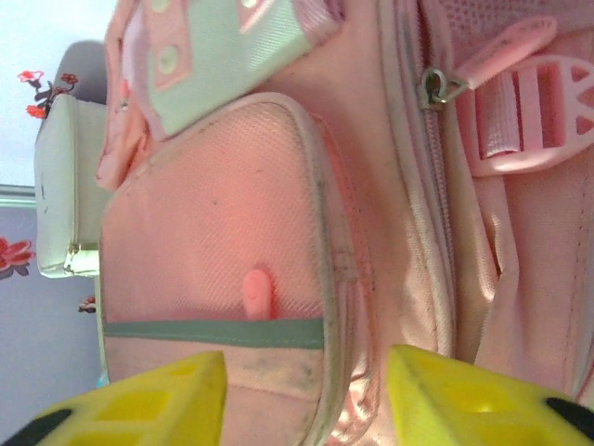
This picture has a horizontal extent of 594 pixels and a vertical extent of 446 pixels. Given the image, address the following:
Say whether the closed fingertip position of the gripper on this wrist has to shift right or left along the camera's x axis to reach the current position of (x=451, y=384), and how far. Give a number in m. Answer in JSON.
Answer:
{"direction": "right", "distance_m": 0.028}

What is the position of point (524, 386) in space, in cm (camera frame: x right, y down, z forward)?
(4.3, 3.1, 6.8)

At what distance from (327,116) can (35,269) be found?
784 mm

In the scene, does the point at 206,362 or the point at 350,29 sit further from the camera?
the point at 350,29

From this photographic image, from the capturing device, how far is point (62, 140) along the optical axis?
1.458 feet

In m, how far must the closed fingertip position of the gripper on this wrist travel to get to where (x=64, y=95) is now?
0.504

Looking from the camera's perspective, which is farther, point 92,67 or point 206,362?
point 92,67

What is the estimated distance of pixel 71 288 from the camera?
72.7cm

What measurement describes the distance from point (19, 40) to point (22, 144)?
234 millimetres

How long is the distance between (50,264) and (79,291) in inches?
10.42

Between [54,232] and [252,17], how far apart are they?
18.01 inches

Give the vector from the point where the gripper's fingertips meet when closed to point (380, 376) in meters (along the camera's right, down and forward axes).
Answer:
(0.026, 0.017, 0.033)

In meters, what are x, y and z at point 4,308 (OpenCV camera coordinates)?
(-0.536, 0.153, 0.648)

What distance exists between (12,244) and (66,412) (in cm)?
80.9

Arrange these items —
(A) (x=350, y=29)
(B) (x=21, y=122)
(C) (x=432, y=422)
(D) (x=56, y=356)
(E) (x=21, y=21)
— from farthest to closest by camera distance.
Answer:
(D) (x=56, y=356)
(B) (x=21, y=122)
(E) (x=21, y=21)
(A) (x=350, y=29)
(C) (x=432, y=422)

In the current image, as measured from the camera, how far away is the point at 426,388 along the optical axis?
0.224 feet

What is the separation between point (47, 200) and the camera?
1.623 feet

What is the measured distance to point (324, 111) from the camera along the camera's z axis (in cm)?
13.3

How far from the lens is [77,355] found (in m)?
0.691

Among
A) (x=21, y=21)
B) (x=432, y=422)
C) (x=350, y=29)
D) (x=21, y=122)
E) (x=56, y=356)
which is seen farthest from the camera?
(x=56, y=356)

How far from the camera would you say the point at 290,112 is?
13.1 cm

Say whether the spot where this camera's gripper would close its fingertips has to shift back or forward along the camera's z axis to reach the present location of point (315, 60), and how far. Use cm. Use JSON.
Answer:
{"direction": "forward", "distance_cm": 4.1}

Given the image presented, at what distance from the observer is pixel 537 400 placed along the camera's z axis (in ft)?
0.205

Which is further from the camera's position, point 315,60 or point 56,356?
point 56,356

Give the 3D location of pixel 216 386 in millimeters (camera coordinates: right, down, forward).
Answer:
(-19, 38, 84)

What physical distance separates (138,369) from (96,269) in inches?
11.20

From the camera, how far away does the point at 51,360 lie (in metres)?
0.663
